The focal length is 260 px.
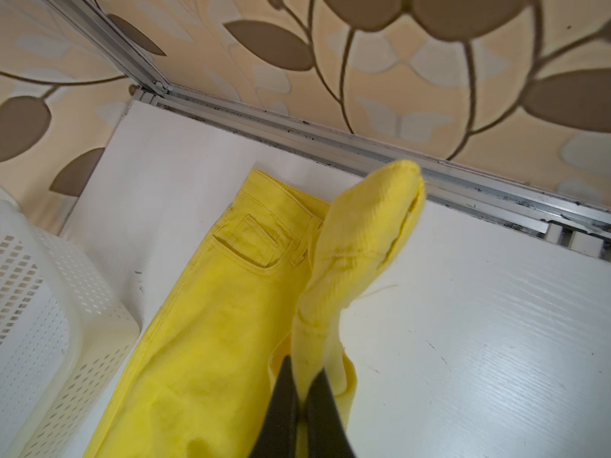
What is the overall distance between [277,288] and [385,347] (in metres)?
0.123

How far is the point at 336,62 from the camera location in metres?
0.259

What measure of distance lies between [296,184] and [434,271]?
0.571ft

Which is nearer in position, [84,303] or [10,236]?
[84,303]

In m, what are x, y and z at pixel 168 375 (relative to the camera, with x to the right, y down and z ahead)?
(-0.163, 0.162, 0.300)

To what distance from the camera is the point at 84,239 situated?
40.8cm

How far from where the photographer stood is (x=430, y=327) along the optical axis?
0.243m

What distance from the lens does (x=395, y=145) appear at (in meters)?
0.338

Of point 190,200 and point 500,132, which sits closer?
point 500,132

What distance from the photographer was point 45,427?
9.64 inches

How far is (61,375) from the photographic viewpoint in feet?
0.742

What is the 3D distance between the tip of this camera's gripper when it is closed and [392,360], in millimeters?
183

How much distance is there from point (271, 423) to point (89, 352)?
280 mm

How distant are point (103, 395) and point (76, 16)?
50.9 centimetres

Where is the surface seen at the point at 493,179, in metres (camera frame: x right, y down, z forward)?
(0.209, -0.051, 0.294)

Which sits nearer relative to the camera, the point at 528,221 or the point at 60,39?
the point at 528,221

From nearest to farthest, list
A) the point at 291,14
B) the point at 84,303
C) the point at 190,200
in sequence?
the point at 291,14, the point at 84,303, the point at 190,200

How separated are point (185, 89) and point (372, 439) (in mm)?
582

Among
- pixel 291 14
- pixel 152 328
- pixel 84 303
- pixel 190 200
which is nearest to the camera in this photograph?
pixel 291 14

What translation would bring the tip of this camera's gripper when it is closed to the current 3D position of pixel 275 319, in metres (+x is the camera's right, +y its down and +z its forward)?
(-0.031, 0.044, 0.189)

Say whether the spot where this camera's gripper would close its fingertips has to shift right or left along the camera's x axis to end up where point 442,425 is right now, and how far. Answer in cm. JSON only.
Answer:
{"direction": "right", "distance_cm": 11.8}

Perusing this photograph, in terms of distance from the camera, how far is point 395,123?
0.303m

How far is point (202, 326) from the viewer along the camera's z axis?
30.5cm

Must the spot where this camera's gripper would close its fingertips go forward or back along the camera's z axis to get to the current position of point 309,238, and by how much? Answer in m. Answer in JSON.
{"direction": "forward", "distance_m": 0.196}

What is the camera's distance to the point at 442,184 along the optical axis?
30.4cm

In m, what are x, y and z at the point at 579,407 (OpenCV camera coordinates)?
(0.207, 0.126, 0.205)

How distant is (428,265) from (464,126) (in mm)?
132
